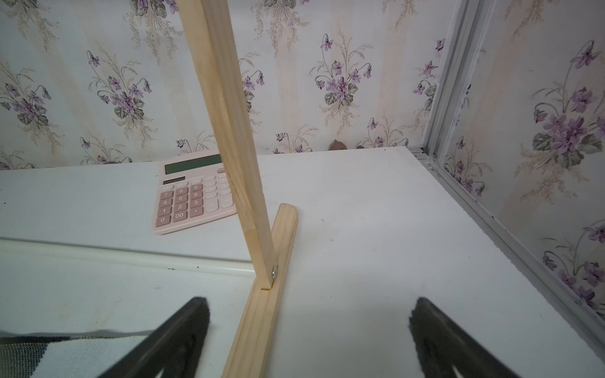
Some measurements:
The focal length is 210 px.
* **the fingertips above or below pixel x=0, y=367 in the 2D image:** above
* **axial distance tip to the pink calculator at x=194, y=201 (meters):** 0.215
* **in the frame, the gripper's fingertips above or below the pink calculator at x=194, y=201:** below
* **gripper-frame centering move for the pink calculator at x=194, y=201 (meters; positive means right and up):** (-0.169, -0.072)
